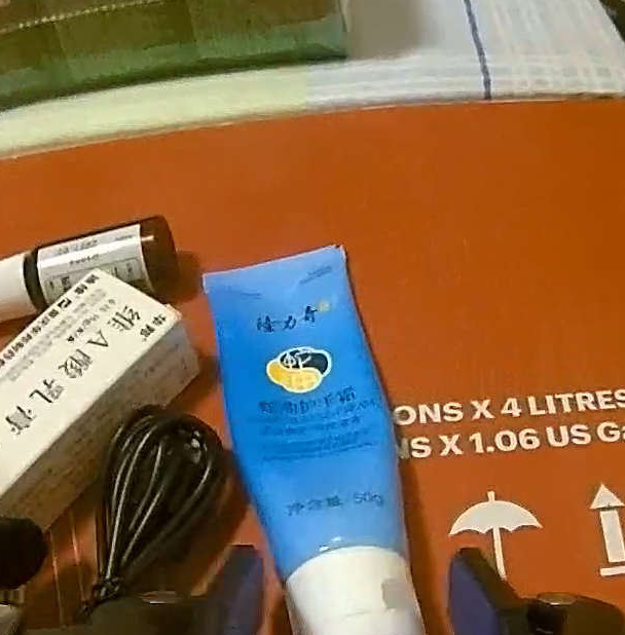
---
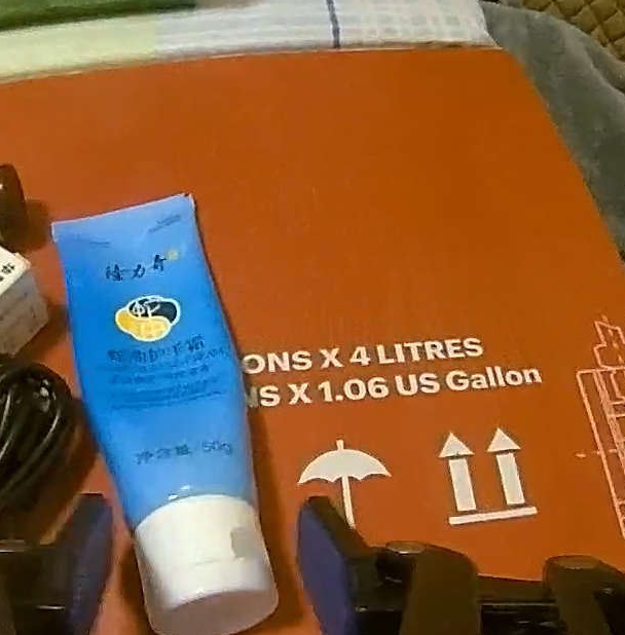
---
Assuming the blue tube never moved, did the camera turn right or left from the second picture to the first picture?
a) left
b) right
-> a) left
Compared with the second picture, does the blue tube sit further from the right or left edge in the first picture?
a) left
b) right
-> a) left
